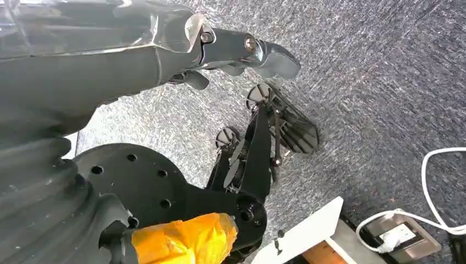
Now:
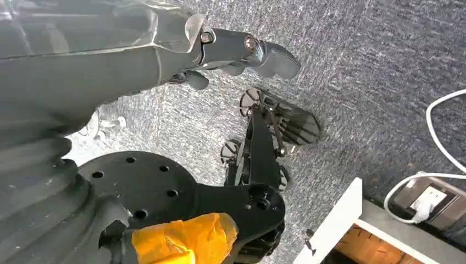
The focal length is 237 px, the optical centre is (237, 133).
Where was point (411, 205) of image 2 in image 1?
[381, 236]
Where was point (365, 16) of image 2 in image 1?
[398, 46]
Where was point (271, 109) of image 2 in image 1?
[277, 111]
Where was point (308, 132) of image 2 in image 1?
[306, 142]
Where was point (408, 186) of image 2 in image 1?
[383, 218]
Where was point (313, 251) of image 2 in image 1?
[279, 251]
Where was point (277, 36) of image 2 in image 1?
[304, 39]
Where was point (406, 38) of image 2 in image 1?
[431, 81]
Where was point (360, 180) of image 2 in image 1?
[342, 200]
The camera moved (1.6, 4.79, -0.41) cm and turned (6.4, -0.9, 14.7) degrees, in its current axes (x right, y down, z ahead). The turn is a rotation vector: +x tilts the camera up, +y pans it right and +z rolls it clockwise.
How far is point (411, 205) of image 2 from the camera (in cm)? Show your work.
Match in image 1: (381, 236)
Lens distortion: small
With the camera's turn undone = (381, 236) rotated by (-6.4, 0.9, -14.7) degrees = (420, 226)
Parallax in y = 226 − 205 = 21 px
Pixels from centre = 226 − 133 = 93 px
Depth = (focal length × move down − pixels from centre × move ahead) ÷ parallax = (237 × 4.79 − 93 × (-0.41)) ÷ 21 = (1135.23 − (-38.13)) ÷ 21 = 1173.36 ÷ 21 = 55.9 cm
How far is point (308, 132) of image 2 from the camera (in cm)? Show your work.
Match in image 1: (306, 142)
Lens distortion: small
With the camera's turn undone = (306, 142) rotated by (-6.4, 0.9, -14.7) degrees = (314, 150)
Parallax in y = 150 − 132 = 18 px
Pixels from centre = 150 − 133 = 17 px
Depth = (focal length × move down − pixels from centre × move ahead) ÷ parallax = (237 × 4.79 − 17 × (-0.41)) ÷ 18 = (1135.23 − (-6.97)) ÷ 18 = 1142.2 ÷ 18 = 63.5 cm
